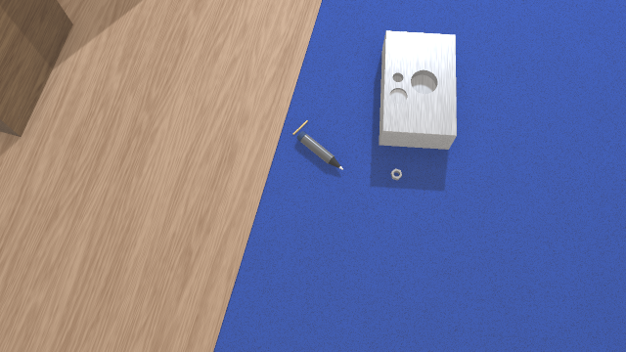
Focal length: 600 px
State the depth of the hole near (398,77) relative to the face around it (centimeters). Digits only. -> 1.0
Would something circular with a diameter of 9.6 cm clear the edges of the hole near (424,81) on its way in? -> no
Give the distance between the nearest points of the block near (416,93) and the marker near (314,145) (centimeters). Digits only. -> 7.7
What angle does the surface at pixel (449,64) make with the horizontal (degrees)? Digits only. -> 0
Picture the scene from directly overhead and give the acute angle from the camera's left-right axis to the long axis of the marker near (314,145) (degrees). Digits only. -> 41
